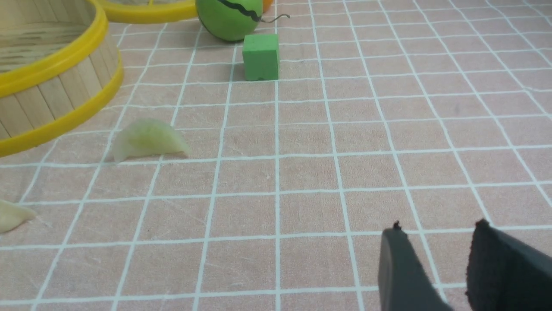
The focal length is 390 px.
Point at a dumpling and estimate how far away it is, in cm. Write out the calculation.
Pixel: (148, 138)
Edge pixels: (113, 142), (180, 135)
Size in pixels = √((180 − 113)² + (142 − 135)²) = 67 px
Real size ≈ 6.1 cm
Depth = focal length × real size / size in pixels = 390 × 6.1 / 67 = 35.5 cm
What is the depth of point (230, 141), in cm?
34.5
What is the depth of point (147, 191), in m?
0.30
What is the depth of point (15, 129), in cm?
33.3
